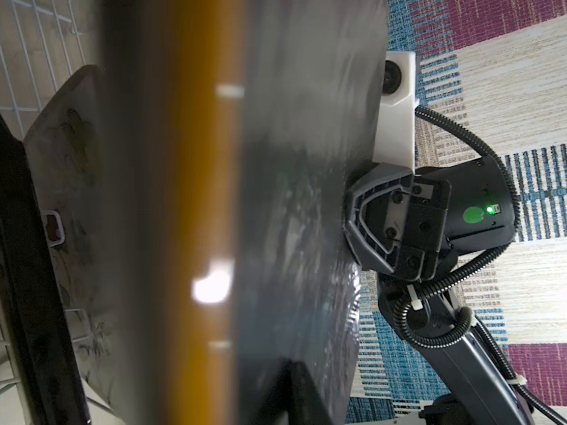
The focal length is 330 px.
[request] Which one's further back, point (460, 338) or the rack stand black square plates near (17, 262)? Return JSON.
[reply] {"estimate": "point (460, 338)"}
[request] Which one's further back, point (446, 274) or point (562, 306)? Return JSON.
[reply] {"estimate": "point (562, 306)"}
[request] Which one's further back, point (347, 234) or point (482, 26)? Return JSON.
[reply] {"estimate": "point (482, 26)"}
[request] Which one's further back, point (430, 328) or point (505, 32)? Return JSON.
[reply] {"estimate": "point (505, 32)"}
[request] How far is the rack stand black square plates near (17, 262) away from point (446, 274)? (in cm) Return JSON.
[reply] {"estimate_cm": 31.8}
